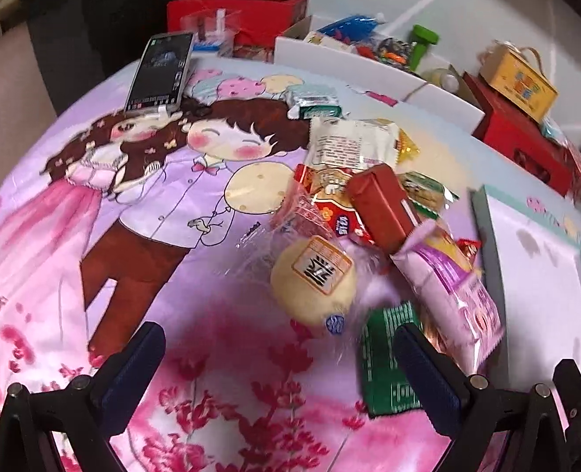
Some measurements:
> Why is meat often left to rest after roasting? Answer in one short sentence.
Resting helps the meat keep its juices when it is cut.
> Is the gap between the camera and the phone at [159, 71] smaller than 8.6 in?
No
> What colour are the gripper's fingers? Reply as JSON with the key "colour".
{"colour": "black"}
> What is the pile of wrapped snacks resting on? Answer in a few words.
A patterned tablecloth with cartoon figures
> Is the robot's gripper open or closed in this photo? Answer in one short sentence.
The gripper is open.
